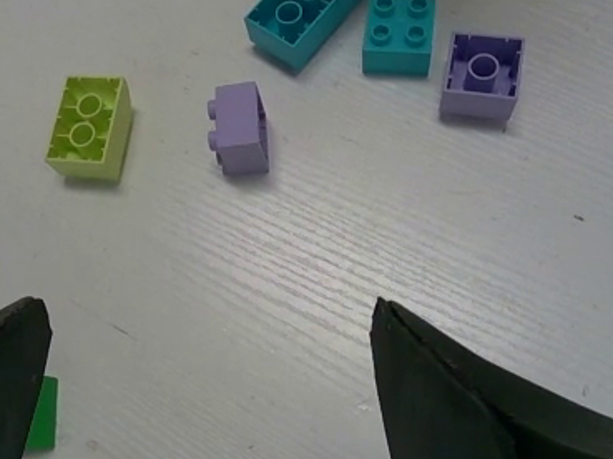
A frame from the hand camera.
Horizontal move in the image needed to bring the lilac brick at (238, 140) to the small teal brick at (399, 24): right.
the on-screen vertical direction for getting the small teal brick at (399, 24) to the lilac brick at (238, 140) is down
